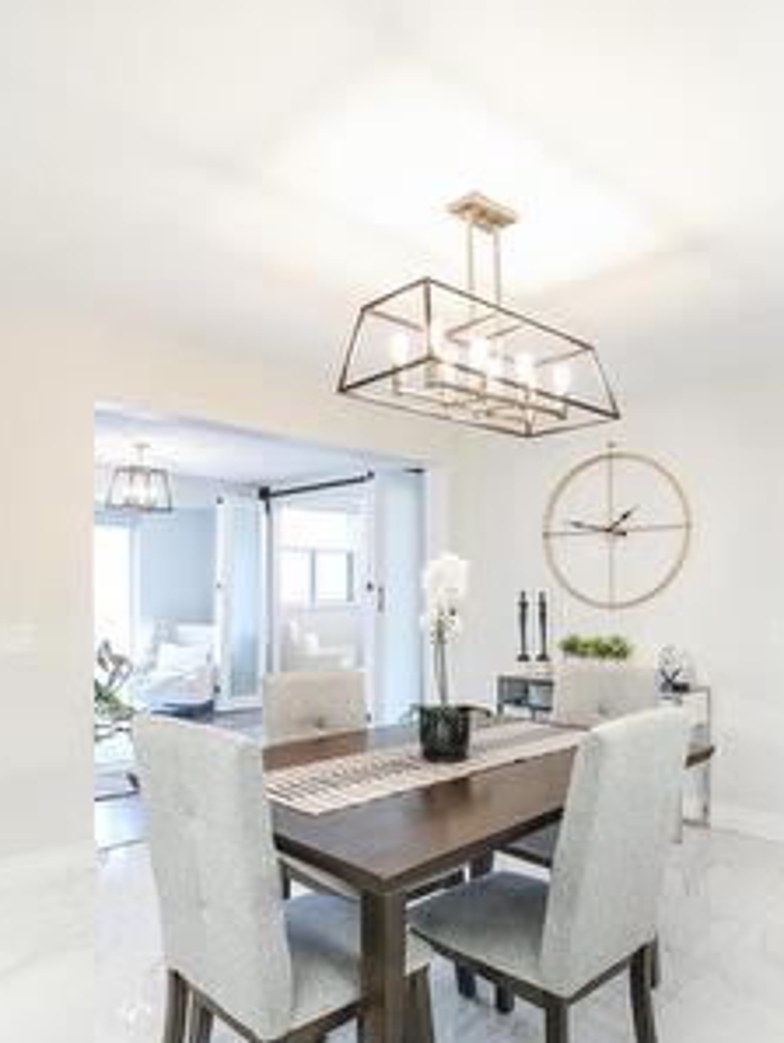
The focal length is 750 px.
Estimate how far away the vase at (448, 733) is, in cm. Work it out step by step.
Edges: (444, 703), (444, 763)
Actual size: about 18.1 cm
Size in pixels = 763 - 703 = 60 px
Depth = focal length * actual size / size in pixels = 750 * 18.1 / 60 = 226.3 cm
